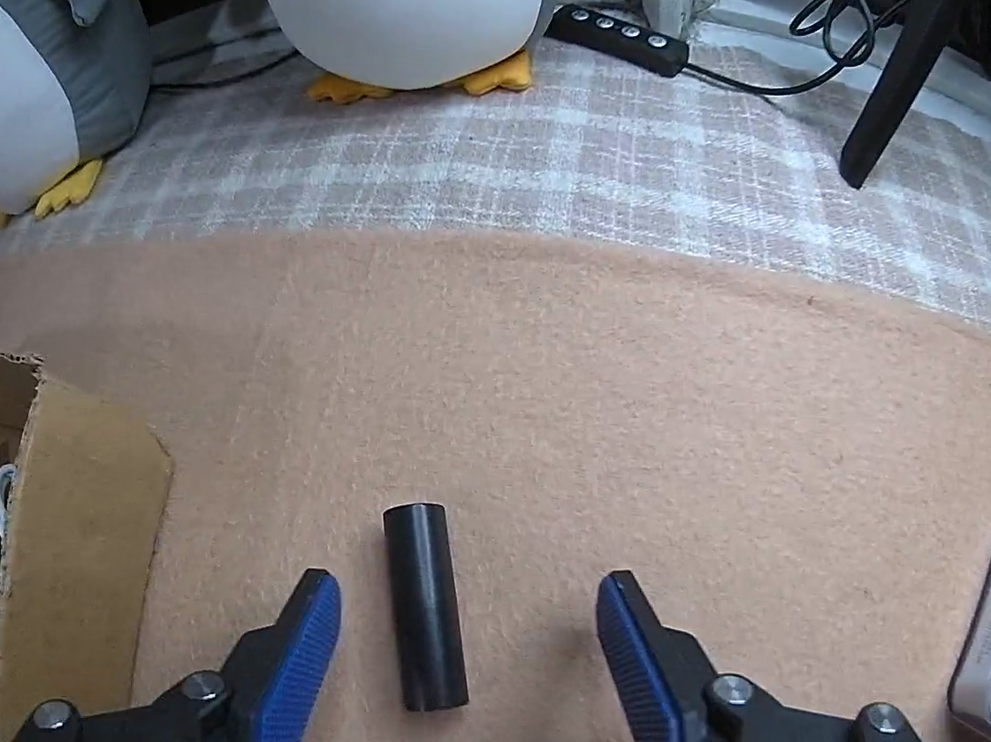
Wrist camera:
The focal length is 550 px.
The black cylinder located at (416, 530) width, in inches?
0.6 inches

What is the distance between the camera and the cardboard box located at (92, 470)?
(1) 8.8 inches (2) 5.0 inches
2

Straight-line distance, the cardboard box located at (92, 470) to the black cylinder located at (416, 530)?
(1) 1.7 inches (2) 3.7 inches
2

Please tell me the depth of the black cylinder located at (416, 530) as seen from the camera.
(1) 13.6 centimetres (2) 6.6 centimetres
1

